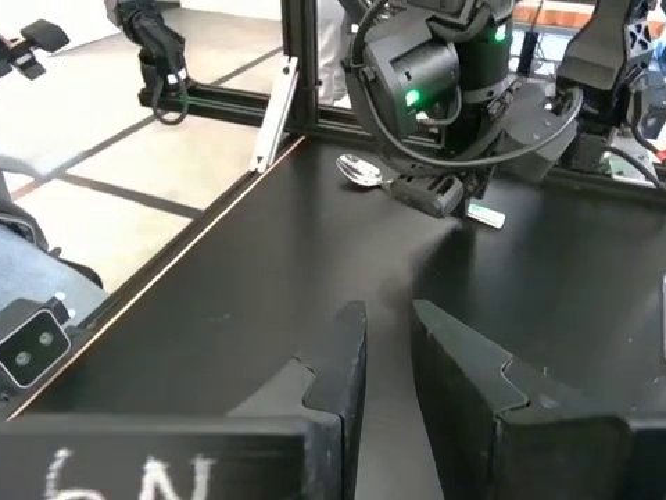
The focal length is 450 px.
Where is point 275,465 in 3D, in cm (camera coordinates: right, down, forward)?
(-0.4, 1.6, 3.4)

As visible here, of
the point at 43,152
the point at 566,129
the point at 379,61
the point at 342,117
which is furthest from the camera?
the point at 43,152

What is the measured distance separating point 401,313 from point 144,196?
196.3 centimetres

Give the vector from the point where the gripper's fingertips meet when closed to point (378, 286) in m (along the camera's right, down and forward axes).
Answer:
(0.025, 0.015, 0.295)

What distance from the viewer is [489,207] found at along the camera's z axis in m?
0.496

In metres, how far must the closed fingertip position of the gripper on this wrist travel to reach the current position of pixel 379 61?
0.222

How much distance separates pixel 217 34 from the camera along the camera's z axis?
4045mm

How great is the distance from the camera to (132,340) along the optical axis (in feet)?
1.180

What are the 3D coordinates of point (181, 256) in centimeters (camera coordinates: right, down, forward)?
(-14.6, 0.6, 44.1)

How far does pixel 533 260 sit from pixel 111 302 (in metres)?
0.384

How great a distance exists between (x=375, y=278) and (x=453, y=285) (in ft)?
0.230

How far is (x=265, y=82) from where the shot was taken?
10.072 ft

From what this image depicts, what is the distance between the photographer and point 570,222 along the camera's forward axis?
46.9 cm

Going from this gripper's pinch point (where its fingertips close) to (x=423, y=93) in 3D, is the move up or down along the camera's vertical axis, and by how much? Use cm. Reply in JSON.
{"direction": "up", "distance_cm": 12.2}

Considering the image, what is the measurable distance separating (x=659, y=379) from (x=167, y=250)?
0.432 metres

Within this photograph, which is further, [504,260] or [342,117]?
[342,117]

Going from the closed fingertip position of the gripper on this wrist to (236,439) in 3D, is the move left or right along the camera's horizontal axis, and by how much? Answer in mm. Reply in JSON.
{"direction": "left", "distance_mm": 23}

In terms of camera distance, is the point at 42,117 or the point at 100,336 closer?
the point at 100,336

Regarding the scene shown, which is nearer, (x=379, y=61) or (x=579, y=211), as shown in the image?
(x=379, y=61)

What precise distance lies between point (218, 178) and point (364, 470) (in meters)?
2.068

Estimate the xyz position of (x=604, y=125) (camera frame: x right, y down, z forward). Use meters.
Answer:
(0.301, -0.138, 0.481)

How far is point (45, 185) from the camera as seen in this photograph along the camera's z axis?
2.177m

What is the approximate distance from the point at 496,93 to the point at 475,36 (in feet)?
0.174

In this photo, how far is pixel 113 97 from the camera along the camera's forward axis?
2.994m

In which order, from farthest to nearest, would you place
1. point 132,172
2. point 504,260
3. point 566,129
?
1. point 132,172
2. point 504,260
3. point 566,129

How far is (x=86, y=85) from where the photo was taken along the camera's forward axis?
316.9 centimetres

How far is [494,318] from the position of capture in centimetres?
37.1
